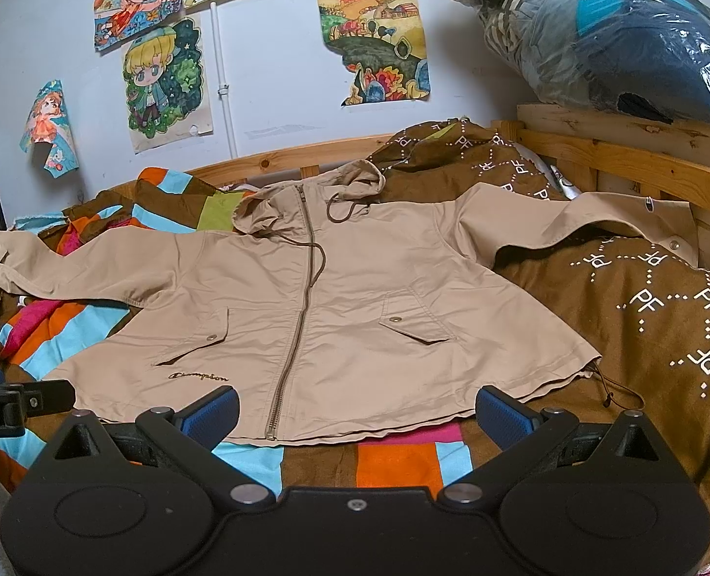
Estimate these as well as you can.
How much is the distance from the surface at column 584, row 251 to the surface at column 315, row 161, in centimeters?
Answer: 65.7 centimeters
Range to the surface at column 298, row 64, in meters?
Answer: 0.810 meters
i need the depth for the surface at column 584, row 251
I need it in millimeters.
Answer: 399 millimeters
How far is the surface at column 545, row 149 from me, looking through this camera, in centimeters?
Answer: 70.6 centimeters
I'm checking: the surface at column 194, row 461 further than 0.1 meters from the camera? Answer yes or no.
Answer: No
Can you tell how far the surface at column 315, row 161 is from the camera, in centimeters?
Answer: 85.9 centimeters
